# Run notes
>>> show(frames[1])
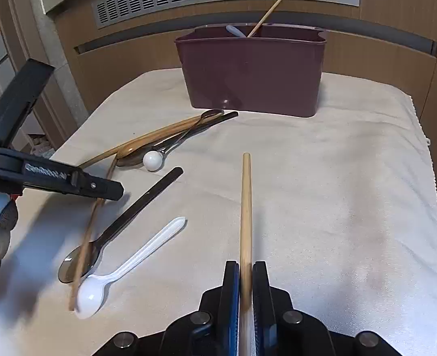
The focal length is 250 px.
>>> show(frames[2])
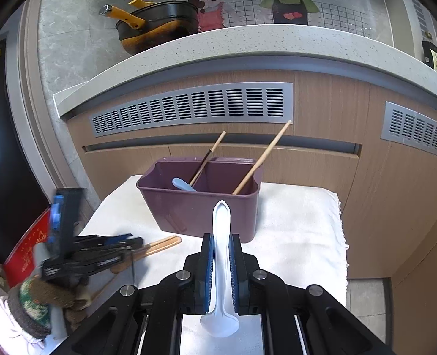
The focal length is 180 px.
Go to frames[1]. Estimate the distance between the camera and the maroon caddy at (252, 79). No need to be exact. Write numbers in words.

two hundred ninety millimetres

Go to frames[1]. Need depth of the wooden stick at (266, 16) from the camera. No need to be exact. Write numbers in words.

two hundred eighty-seven millimetres

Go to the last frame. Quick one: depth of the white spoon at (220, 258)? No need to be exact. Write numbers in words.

one hundred nineteen millimetres

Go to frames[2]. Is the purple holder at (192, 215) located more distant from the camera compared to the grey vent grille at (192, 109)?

no

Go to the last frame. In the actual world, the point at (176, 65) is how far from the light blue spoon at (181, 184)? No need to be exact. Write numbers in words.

two hundred forty-one millimetres

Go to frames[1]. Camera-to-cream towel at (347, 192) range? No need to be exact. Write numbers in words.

two hundred four millimetres

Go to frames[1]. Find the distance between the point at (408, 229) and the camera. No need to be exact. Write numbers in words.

one hundred fifty-eight millimetres

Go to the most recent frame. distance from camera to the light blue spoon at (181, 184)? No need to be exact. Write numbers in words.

two hundred forty-four millimetres

